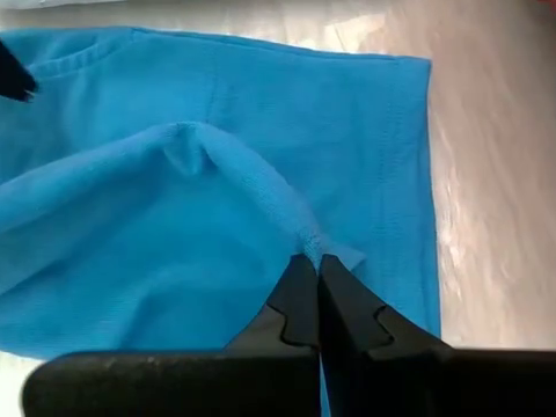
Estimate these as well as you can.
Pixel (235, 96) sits 184 millimeters from the camera.
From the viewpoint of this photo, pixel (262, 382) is 35 millimeters away.
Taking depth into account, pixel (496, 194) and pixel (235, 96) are 135 millimeters apart.
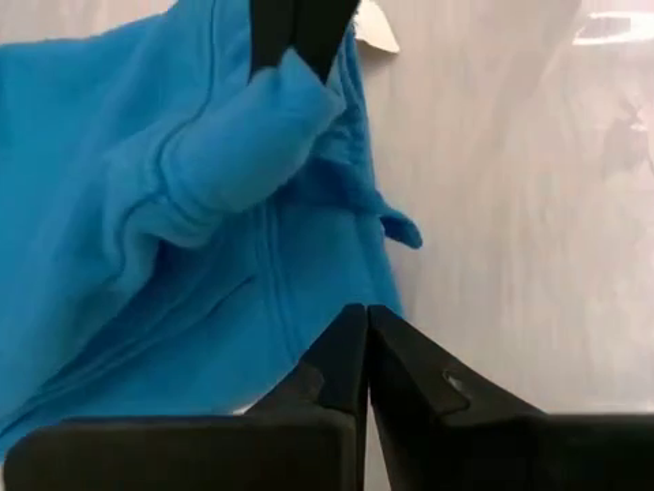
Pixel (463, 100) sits 178 millimeters from the camera.
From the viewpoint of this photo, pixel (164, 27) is 151 millimeters away.
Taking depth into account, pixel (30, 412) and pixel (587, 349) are 168 millimeters apart.
